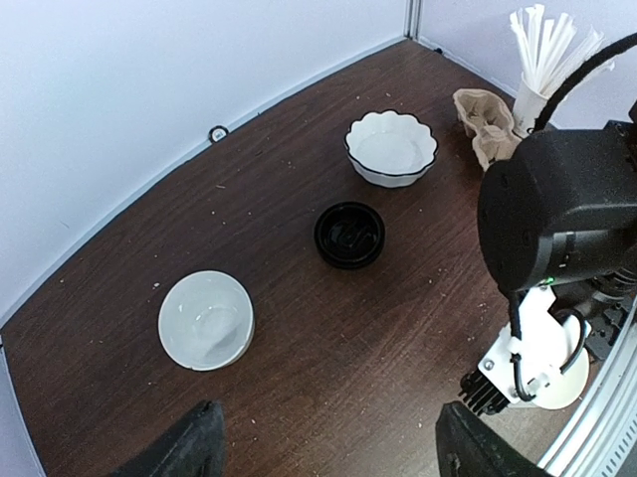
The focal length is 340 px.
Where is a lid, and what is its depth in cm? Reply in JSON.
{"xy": [350, 235], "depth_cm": 43.9}
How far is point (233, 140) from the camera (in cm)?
55.9
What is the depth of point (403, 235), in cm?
45.3
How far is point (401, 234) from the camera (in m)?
0.454
